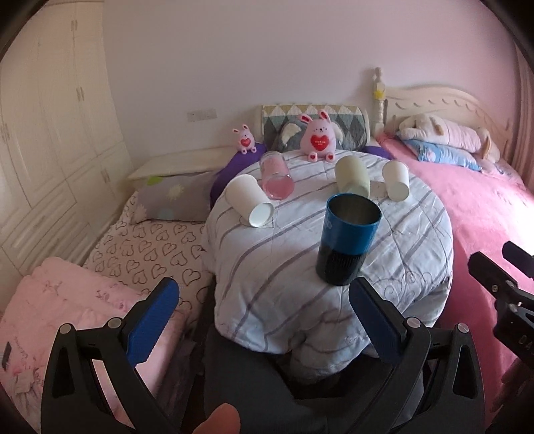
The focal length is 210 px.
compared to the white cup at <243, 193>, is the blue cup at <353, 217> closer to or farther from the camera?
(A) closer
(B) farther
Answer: A
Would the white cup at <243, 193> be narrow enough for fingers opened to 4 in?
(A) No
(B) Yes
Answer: B
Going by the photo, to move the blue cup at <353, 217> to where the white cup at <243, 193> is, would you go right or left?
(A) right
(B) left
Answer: B
